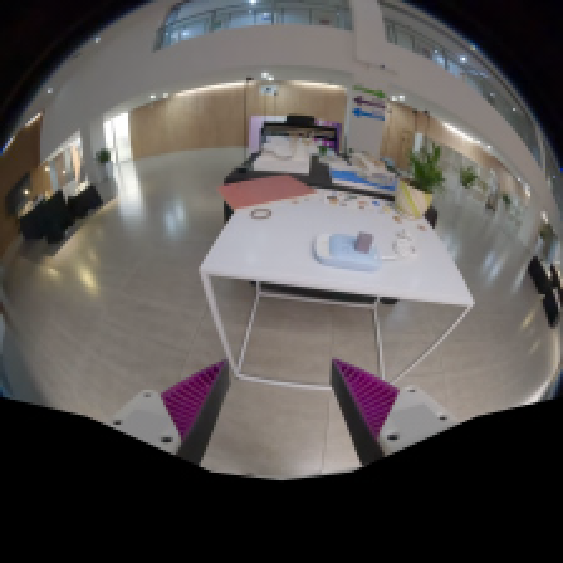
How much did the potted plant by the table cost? I can't tell the plant's price from the photo.
Work out how far the surface at [142, 335] is from the white rectangular metal-legged table located at [302, 272]. I need it in cm. 125
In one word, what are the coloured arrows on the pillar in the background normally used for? Directions
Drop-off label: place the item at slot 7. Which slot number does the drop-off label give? The label gives slot 7.
Depth-wise, the surface at [169, 144] or the white rectangular metal-legged table located at [302, 272]: which comes first? white rectangular metal-legged table located at [302, 272]
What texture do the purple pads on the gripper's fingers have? Ridged, with parallel lines
